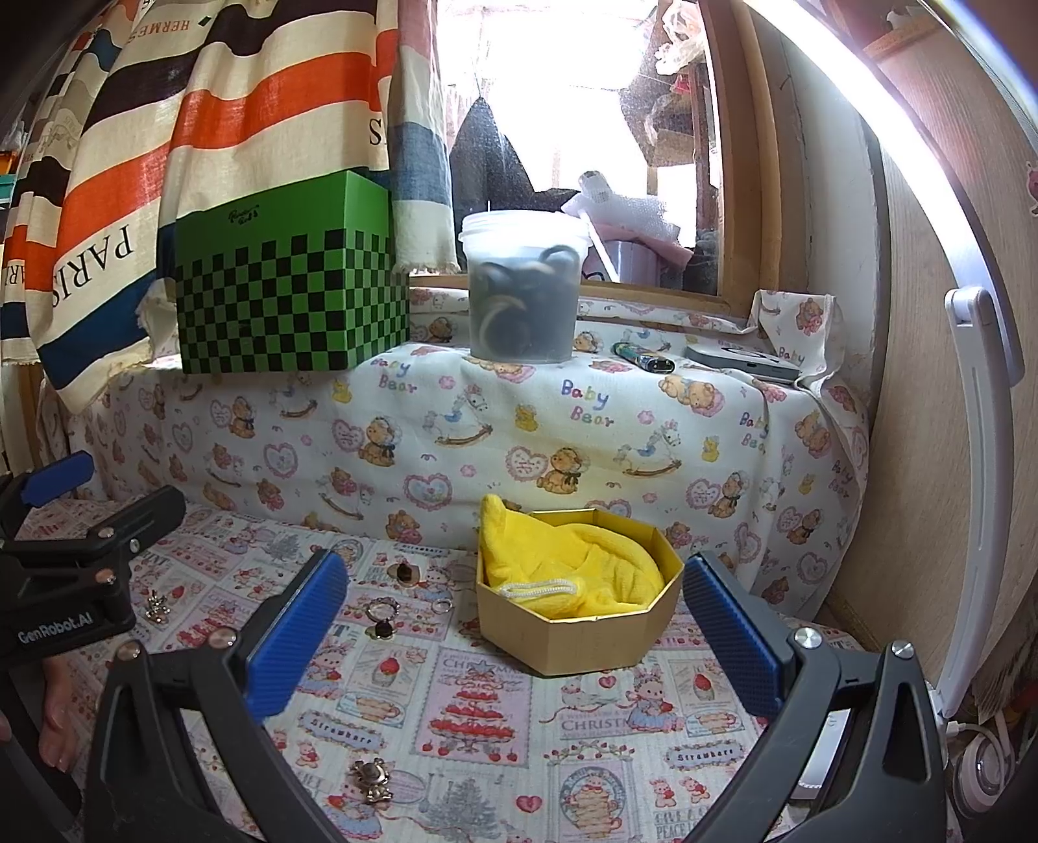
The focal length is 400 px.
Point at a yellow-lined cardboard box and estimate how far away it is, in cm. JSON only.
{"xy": [575, 645], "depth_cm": 17.4}
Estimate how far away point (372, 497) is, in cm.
29.0
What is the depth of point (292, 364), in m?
0.24
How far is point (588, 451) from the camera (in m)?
0.26
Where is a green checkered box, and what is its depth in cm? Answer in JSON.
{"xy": [286, 282], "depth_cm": 21.5}
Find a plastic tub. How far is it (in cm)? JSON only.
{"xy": [524, 255], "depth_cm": 23.9}
